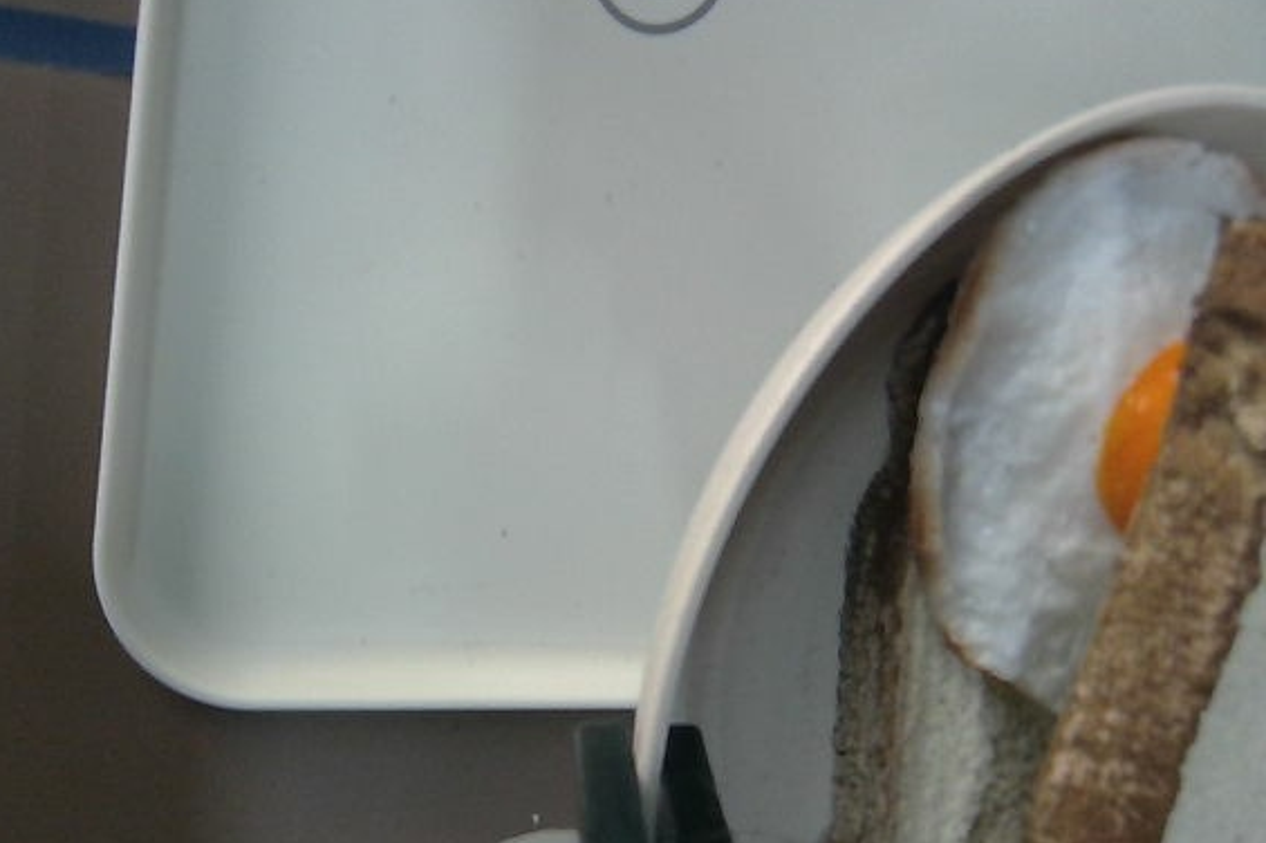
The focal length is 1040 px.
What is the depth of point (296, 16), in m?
0.204
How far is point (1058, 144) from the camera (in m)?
0.154
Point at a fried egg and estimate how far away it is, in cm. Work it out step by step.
Position in the image: (1045, 404)
Edges: (951, 642), (1156, 137)
Apparent size = √((1156 − 951)² + (642 − 137)²) = 545 px
True size ≈ 8.3 cm
Distance from the camera = focal length × true size ÷ apparent size = 1040 × 8.3 ÷ 545 = 15.8 cm
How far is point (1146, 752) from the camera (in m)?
0.150
